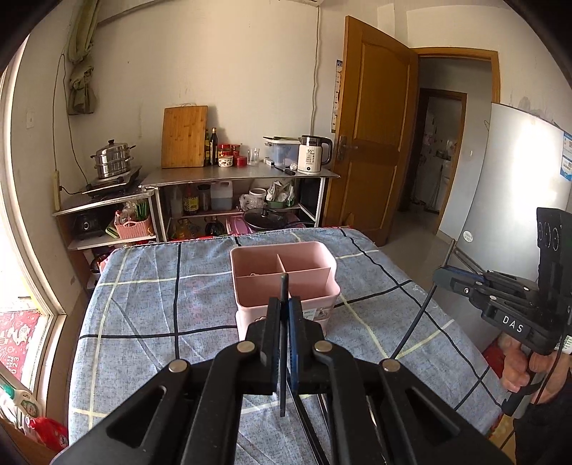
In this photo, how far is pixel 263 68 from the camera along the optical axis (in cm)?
119.4

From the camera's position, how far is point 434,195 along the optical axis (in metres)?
3.26

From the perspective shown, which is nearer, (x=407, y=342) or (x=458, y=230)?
(x=407, y=342)

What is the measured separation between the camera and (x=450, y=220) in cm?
224.5

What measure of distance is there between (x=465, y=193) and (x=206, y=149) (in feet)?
9.26

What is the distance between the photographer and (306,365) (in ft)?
0.24

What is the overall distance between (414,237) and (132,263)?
2.73 metres

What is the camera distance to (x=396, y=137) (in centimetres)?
144.6

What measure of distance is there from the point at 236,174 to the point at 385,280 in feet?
3.30

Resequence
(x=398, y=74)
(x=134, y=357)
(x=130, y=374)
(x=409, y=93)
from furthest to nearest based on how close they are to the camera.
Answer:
(x=409, y=93) > (x=398, y=74) > (x=134, y=357) > (x=130, y=374)

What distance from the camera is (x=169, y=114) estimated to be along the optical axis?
3.749ft

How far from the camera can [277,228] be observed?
1.37 meters

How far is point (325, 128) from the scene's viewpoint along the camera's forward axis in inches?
63.03

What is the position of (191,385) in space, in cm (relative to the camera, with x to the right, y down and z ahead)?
(-3.3, 5.1, 6.4)

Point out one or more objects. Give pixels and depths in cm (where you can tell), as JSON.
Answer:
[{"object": "pink utensil holder", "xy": [312, 284], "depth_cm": 33.3}, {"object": "blue checked tablecloth", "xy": [143, 304], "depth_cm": 36.6}, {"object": "black chopstick", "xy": [283, 343]}, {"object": "steamer pot", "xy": [113, 159], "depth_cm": 91.0}, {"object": "wooden door", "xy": [372, 136], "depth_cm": 138.0}, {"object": "kettle", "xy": [313, 154], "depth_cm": 122.0}]

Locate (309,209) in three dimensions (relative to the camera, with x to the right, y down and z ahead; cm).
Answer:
(19.9, -27.4, 162.3)

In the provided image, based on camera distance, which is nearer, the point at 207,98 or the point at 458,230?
the point at 207,98

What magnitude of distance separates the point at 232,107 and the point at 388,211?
62.00 inches
